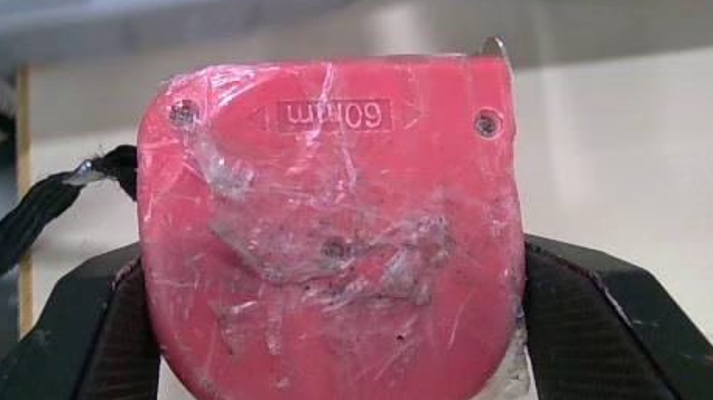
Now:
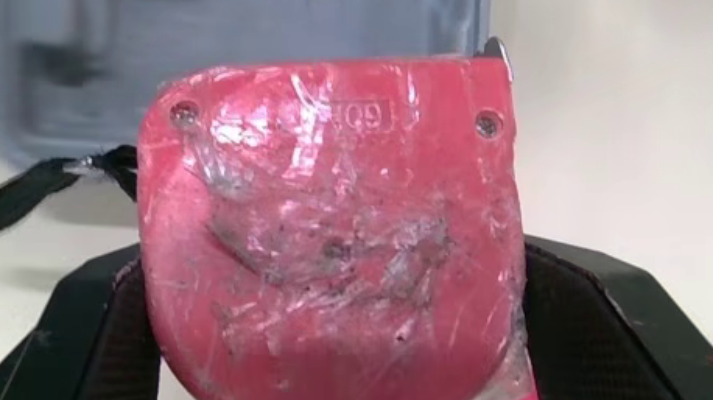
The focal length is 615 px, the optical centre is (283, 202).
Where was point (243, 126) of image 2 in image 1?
moved
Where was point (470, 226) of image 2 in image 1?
moved
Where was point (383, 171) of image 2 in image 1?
moved
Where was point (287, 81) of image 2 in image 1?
moved
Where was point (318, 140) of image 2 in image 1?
moved
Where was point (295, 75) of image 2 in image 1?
moved
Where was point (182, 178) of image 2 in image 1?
moved
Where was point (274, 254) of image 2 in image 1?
moved
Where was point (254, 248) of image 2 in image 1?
moved
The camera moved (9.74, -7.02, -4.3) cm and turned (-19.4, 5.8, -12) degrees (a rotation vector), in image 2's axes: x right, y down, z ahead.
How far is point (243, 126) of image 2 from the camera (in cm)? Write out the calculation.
Match in image 1: it moved, so can't triangulate
Depth ≈ 8.8 cm
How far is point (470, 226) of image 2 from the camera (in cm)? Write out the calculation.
Match in image 1: it moved, so can't triangulate
Depth ≈ 8.7 cm
